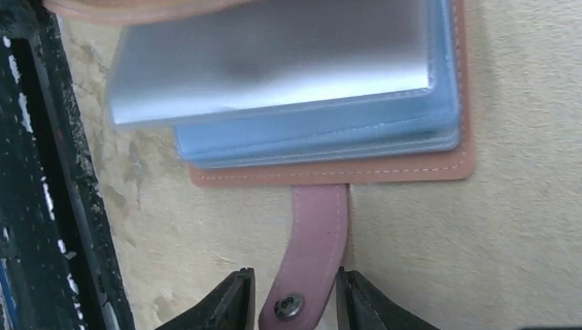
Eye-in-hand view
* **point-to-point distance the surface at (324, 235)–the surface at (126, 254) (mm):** 111
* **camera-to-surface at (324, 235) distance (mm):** 152
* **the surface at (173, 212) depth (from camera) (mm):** 194
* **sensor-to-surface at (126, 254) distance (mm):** 214
